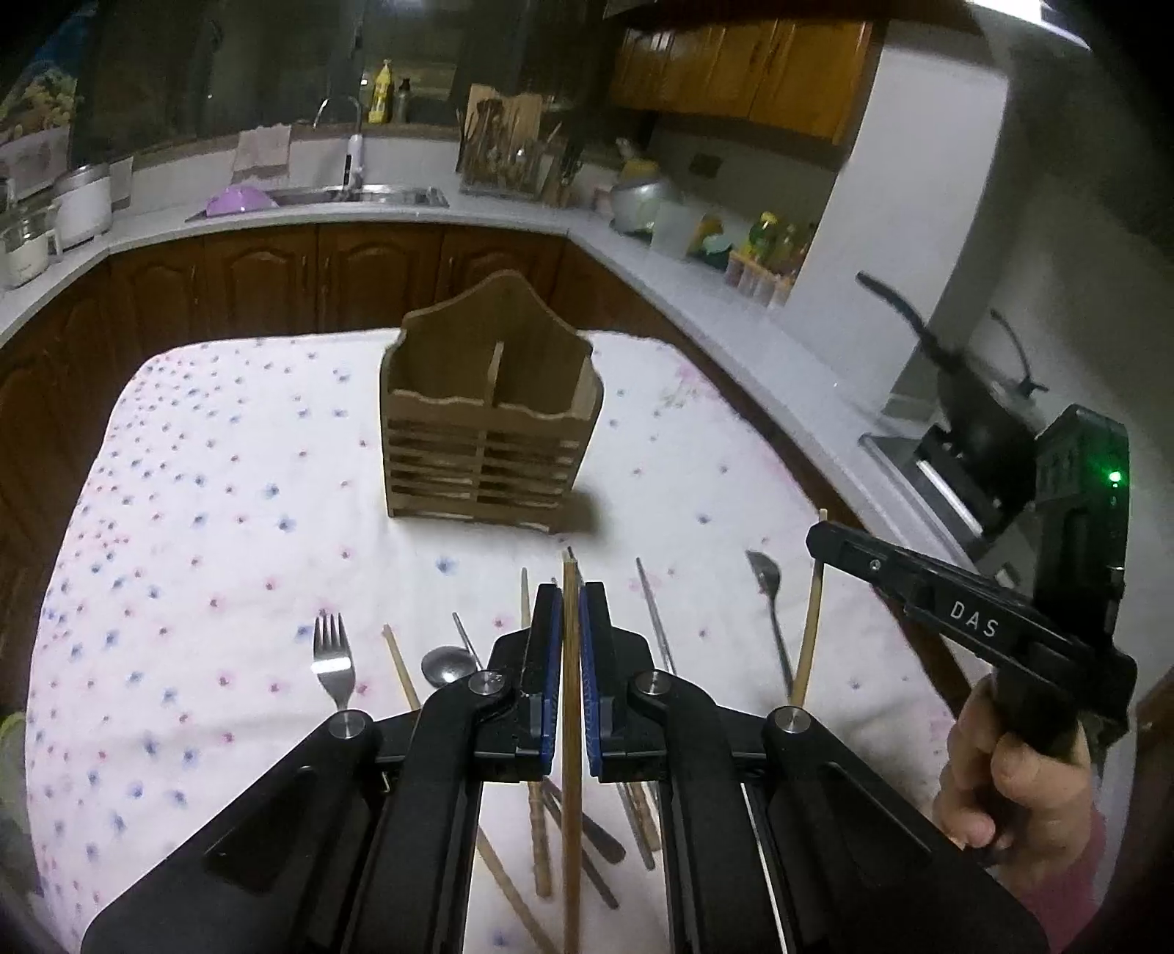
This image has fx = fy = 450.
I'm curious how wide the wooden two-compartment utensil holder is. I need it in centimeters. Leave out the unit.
14.4

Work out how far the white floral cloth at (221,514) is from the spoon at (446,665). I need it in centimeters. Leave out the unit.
22.4

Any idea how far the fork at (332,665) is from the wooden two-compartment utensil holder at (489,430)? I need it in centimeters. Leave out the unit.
18.5

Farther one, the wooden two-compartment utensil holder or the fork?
wooden two-compartment utensil holder

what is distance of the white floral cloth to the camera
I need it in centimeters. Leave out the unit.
28.9

